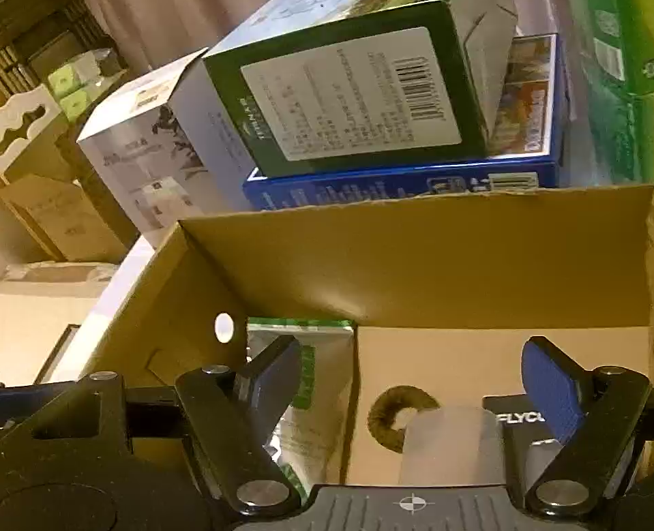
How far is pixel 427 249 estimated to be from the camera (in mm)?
308

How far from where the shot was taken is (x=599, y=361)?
29.8cm

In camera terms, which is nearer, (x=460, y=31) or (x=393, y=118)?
(x=460, y=31)

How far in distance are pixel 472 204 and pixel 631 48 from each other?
143mm

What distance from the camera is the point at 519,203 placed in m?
0.256

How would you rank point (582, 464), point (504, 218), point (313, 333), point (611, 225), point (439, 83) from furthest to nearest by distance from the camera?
point (313, 333) → point (439, 83) → point (504, 218) → point (611, 225) → point (582, 464)

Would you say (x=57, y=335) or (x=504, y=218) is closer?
(x=504, y=218)

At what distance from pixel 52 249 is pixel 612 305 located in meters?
1.463

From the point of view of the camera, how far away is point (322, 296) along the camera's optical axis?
1.270 feet

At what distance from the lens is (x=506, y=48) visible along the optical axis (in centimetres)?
41.4

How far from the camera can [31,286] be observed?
4.482ft

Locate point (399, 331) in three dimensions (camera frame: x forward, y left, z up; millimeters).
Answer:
(386, -54, -51)

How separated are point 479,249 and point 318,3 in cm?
22.4

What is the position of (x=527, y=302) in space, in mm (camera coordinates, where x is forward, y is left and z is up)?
(314, -129, -25)

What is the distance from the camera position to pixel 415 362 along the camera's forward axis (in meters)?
0.360

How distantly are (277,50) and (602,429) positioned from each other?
0.332 m

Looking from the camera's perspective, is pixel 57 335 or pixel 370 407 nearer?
pixel 370 407

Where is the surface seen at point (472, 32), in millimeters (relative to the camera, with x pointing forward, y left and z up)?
(312, -96, 159)

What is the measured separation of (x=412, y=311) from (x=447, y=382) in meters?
0.059

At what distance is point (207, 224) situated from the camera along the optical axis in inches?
14.46

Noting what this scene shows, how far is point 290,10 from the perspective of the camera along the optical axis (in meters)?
0.370

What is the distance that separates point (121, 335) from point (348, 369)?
0.164m

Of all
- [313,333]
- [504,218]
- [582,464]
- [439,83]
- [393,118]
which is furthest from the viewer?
[313,333]
